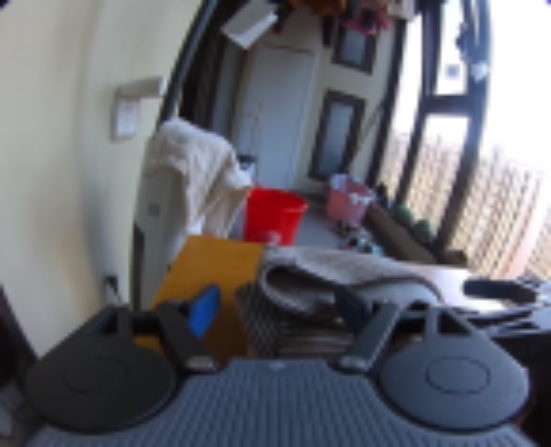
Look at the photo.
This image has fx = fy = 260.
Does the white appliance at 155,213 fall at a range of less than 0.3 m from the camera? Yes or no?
no
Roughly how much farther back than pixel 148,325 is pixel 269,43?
approximately 1.961 m
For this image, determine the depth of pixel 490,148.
approximately 1.016 m
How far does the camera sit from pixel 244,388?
approximately 0.052 m
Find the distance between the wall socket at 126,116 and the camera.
approximately 0.478 m
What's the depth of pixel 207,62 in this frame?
approximately 1.348 m
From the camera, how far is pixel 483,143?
approximately 1.068 m
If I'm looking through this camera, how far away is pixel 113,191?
approximately 0.519 m
